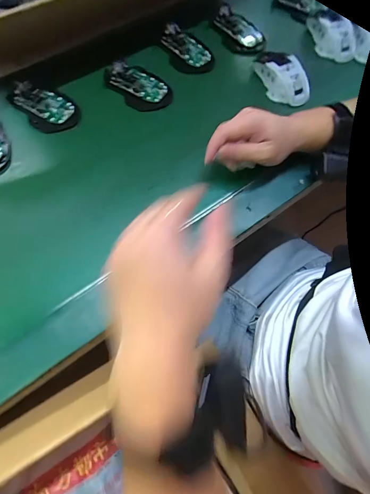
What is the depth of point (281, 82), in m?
0.474
